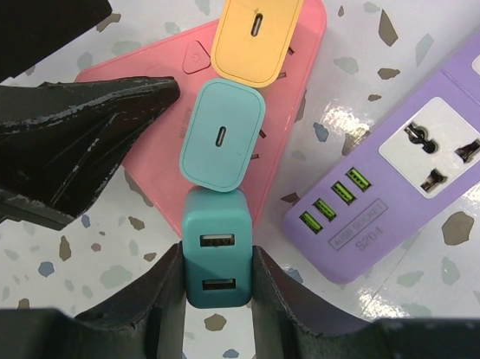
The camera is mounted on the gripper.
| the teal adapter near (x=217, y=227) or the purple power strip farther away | The purple power strip. |
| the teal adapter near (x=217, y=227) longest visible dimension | 1.7 in. |
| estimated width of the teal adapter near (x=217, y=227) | 1.0 in. |
